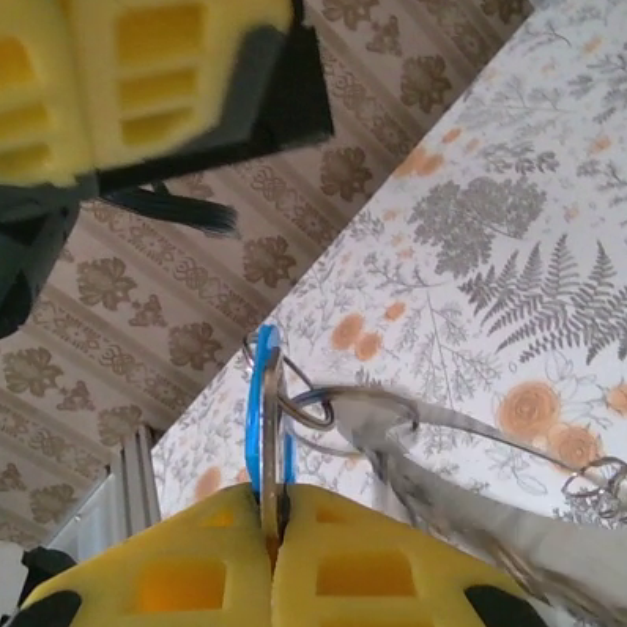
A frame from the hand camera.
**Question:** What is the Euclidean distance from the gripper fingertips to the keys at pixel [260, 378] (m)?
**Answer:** 0.022 meters

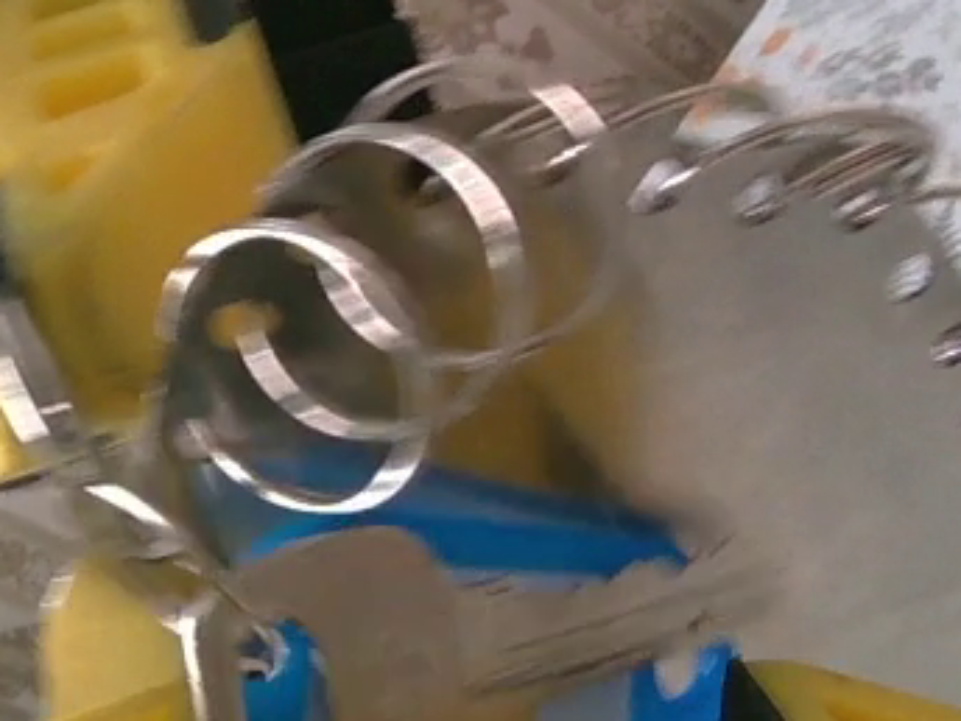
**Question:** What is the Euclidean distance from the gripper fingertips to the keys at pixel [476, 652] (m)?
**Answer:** 0.008 meters

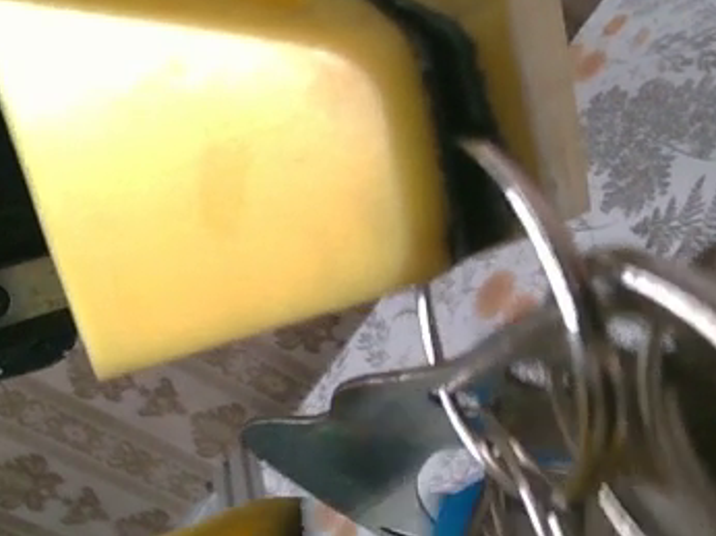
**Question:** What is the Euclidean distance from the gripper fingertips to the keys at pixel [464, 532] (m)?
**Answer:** 0.014 meters

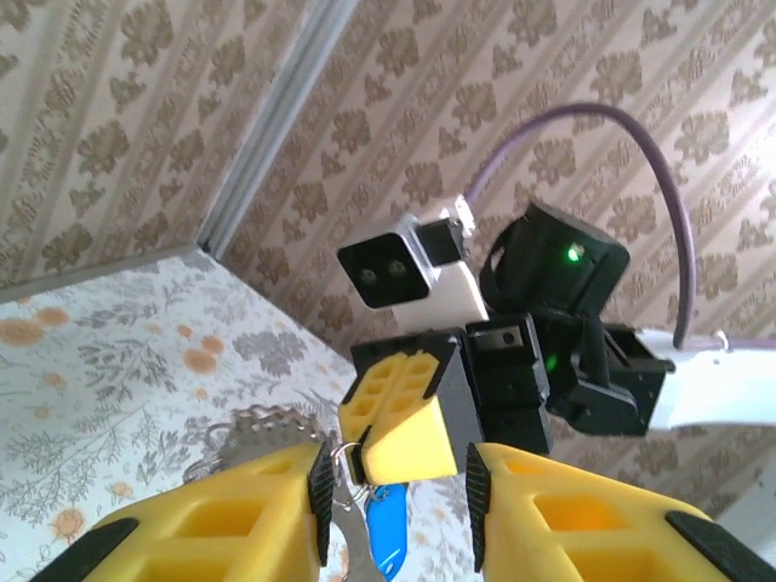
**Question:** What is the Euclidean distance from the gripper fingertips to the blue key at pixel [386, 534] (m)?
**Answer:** 0.118 meters

